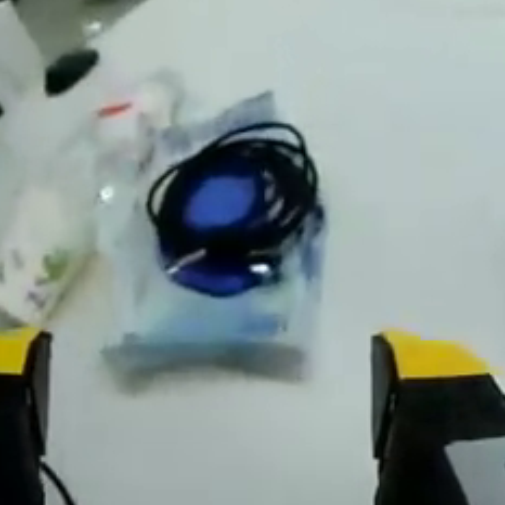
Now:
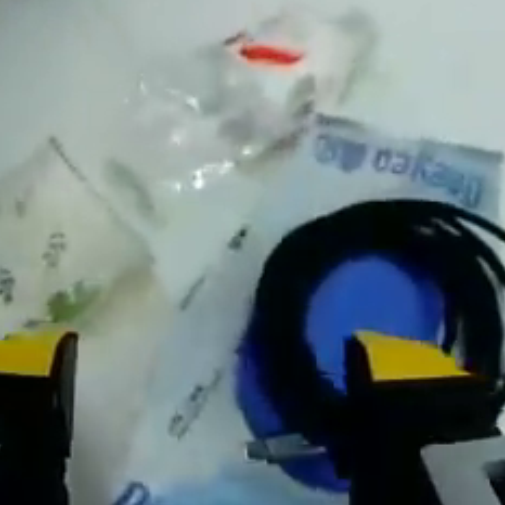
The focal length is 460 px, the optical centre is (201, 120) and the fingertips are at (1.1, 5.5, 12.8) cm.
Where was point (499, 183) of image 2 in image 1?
[274, 105]
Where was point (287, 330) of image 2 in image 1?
[178, 233]
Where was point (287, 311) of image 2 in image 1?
[174, 225]
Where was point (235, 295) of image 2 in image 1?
[144, 232]
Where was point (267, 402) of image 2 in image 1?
[182, 269]
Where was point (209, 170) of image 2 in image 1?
[109, 188]
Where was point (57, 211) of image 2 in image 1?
[36, 214]
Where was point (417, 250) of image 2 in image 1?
[242, 165]
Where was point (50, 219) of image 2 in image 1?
[33, 219]
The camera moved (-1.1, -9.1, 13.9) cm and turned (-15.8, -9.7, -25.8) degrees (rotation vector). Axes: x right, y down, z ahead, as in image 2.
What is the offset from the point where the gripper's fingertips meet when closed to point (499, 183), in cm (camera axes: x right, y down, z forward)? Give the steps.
Same point in image 1: (274, 105)
Lens distortion: large, but it mostly cancels out here
Without the rotation = (274, 105) rotated by (15.8, 9.7, 25.8) degrees = (388, 30)
Shift in y = 30 − 183 = -153 px
Pixels from centre = 30 − 120 = -90 px
Depth = (focal length × move down − pixels from centre × move ahead) ÷ shift = (460 × (-9.1) − (-90) × 13.9) ÷ (-153) = (-4186 − (-1251)) ÷ (-153) = -2935 ÷ (-153) = 19.2 cm
Right of the camera ≈ 14.8 cm
Down from the camera ≈ 3.1 cm
Offset = (right, down, depth) − fingertips = (14.8, 3.1, 19.2) − (1.1, 5.5, 12.8) = (13.7, -2.4, 6.4) cm
Would closing now pinch that exact spot? no
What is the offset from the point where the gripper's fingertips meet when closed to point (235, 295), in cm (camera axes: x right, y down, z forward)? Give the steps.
Same point in image 1: (144, 232)
Lens distortion: small
Without the rotation = (144, 232) rotated by (15.8, 9.7, 25.8) degrees = (207, 89)
Shift in y = 89 − 295 = -206 px
Pixels from centre = 89 − 120 = -31 px
Depth = (focal length × move down − pixels from centre × move ahead) ÷ shift = (460 × (-9.1) − (-31) × 13.9) ÷ (-206) = (-4186 − (-430.9)) ÷ (-206) = -3755.1 ÷ (-206) = 18.2 cm
Right of the camera ≈ 1.4 cm
Down from the camera ≈ 7.4 cm
Offset = (right, down, depth) − fingertips = (1.4, 7.4, 18.2) − (1.1, 5.5, 12.8) = (0.3, 1.9, 5.4) cm
Would closing now pinch that exact spot? no
